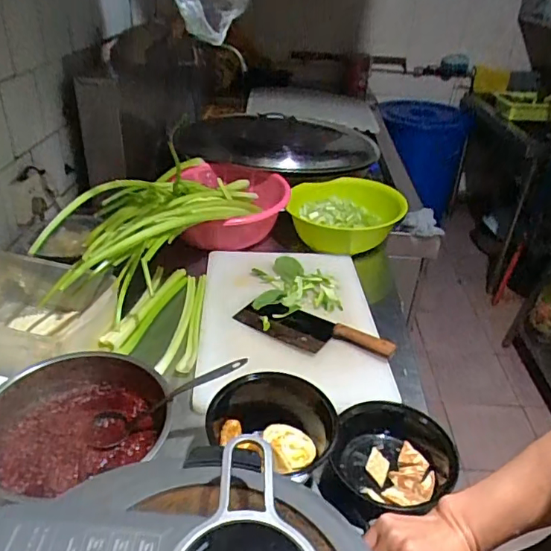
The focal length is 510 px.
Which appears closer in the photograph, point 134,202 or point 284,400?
point 284,400

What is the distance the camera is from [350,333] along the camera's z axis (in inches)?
36.19

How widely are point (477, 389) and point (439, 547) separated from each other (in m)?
1.73

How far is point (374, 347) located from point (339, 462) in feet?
0.73

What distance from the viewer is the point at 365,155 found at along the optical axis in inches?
62.03

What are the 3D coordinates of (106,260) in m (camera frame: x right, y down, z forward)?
(-0.294, -0.025, 0.877)

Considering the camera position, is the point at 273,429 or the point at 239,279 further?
the point at 239,279

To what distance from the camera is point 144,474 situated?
483mm

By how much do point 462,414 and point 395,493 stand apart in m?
1.42

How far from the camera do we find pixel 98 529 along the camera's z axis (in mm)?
379

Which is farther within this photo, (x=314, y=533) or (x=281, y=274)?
(x=281, y=274)

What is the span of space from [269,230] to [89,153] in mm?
831

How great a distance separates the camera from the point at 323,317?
101.6 cm

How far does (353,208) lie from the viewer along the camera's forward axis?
138.5 cm

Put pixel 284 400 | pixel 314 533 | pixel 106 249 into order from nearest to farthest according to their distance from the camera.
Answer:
pixel 314 533 → pixel 284 400 → pixel 106 249

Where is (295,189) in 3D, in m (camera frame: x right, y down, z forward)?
(0.054, -0.233, 1.370)

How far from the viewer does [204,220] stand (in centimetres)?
106.6

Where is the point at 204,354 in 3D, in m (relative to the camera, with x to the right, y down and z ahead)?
(-0.124, 0.137, 0.880)

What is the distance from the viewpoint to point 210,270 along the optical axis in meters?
1.10

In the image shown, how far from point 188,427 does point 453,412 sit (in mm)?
1480

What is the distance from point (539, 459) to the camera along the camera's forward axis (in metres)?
0.47

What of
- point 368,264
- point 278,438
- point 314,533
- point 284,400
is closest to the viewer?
point 314,533

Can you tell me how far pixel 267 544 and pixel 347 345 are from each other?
0.56 metres
